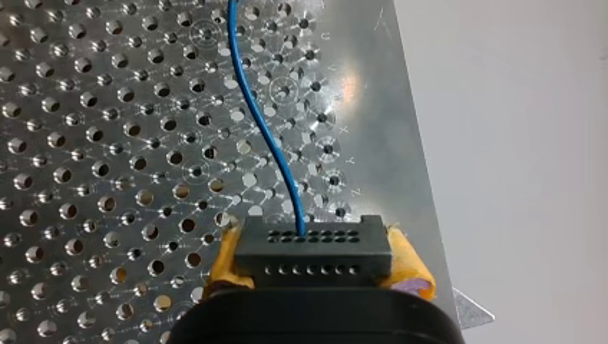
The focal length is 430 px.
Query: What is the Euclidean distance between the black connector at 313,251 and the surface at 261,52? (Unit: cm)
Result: 19
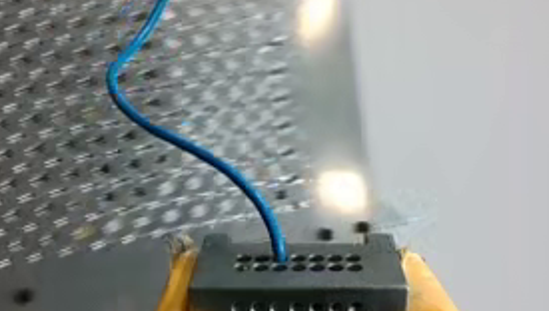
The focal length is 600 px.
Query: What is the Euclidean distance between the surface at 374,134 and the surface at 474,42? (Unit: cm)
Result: 11
